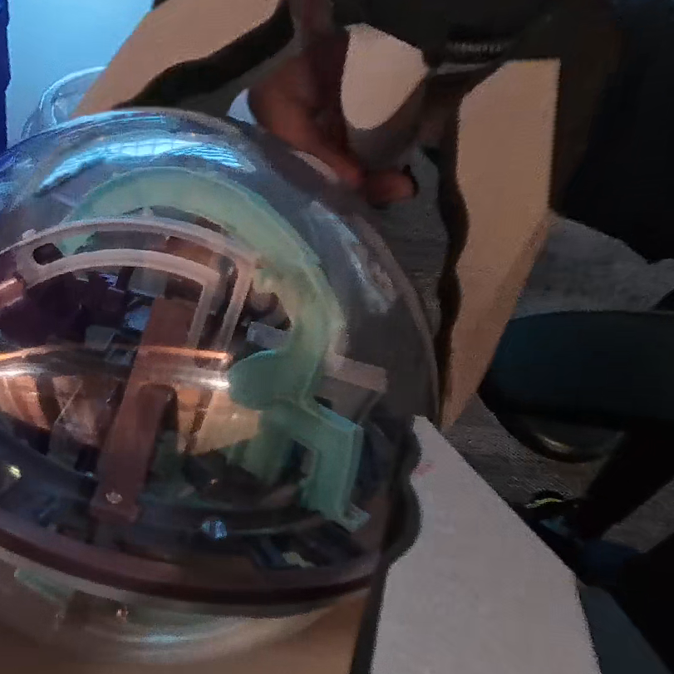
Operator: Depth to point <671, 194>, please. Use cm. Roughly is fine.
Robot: From the lens, point <671, 194> is about 39cm away.
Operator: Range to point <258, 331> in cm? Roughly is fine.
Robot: Point <258, 331> lies at roughly 14cm from the camera.
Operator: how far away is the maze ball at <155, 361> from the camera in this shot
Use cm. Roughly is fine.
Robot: In this image, the depth of the maze ball at <155, 361> is roughly 13cm.
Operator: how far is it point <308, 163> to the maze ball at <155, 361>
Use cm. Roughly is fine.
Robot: Going straight from point <308, 163> to the maze ball at <155, 361> covers 7cm.
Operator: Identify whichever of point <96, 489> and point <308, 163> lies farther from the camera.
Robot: Of point <96, 489> and point <308, 163>, the one farther from the camera is point <308, 163>.
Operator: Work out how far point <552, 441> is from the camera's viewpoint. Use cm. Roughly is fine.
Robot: In camera coordinates, point <552, 441> has a depth of 134cm.
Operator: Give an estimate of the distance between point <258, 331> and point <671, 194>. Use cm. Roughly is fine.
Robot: Straight-line distance, point <258, 331> to point <671, 194>: 30cm.
